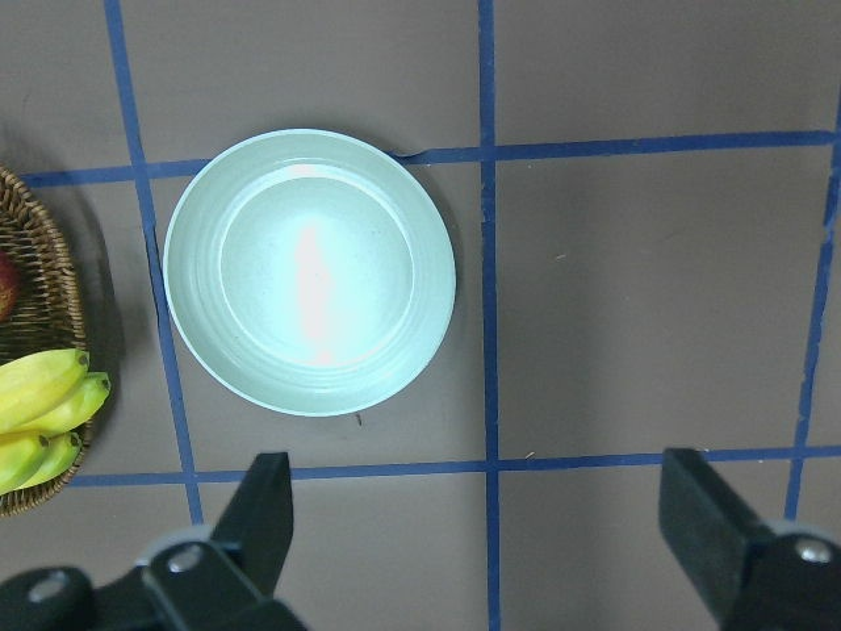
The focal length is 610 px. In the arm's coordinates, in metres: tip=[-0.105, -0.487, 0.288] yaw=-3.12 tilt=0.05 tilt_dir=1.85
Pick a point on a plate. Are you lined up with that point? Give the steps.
Plate: pixel (309, 270)
Where the gripper would land: (451, 273)
Error right in the picture: about -0.100 m
Error up in the picture: about 0.001 m
Picture right, in the arm's axes = (cos(yaw), sin(yaw)) = (cos(-3.12), sin(-3.12)) = (-1.000, -0.022)
Picture up, in the arm's axes = (-sin(yaw), cos(yaw)) = (0.022, -1.000)
Move = error right * picture right + error up * picture up = -0.100 * (-1.000, -0.022) + 0.001 * (0.022, -1.000) = (0.100, 0.001) m
Target = tip + move = (-0.105, -0.487) + (0.100, 0.001) = (-0.005, -0.486) m
Distance to move = sqrt(0.100^2 + 0.001^2) = 0.100 m
Lined up (within 0.02 m)? 0.100 >= 0.02, so no
